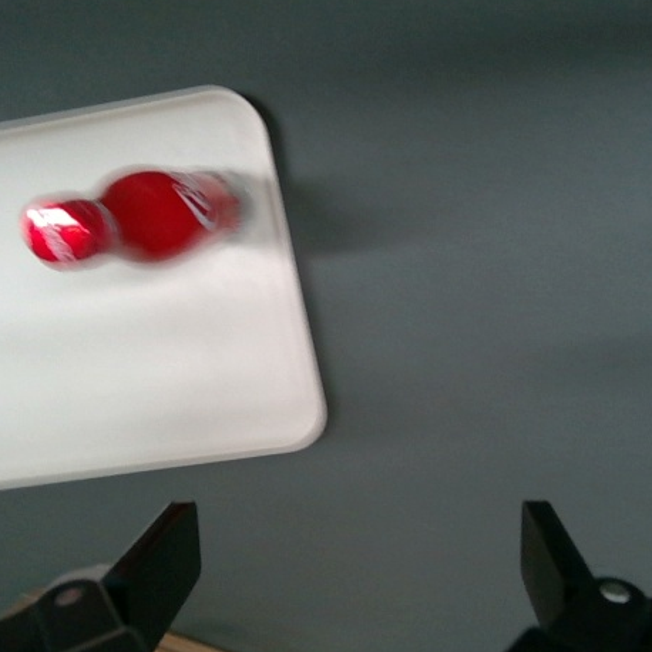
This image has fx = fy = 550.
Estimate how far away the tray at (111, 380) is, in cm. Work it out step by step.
Real size ≈ 27.5 cm
Opposite edges: (81, 110), (129, 472)
Size in the image = √((129 - 81)² + (472 - 110)²) = 365 px
Distance = focal length · real size / size in the image = 550 · 27.5 / 365 = 41.4 cm
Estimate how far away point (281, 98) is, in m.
0.369
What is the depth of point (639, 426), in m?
0.424
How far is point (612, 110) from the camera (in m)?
0.366
